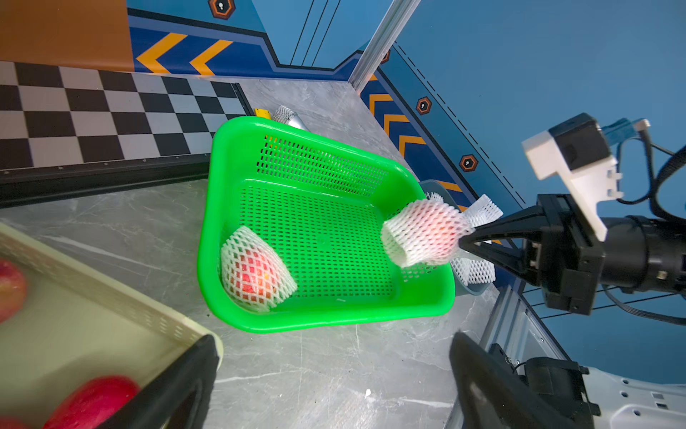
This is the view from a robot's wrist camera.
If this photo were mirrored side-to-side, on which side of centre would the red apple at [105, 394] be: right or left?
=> right
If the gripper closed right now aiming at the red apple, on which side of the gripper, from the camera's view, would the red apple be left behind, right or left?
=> left
